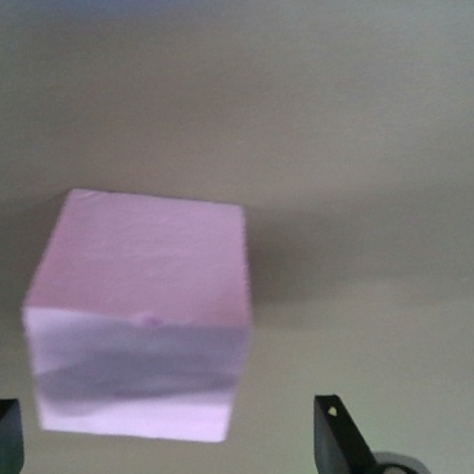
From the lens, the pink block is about 138 millimeters away.
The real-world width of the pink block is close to 62 millimeters.
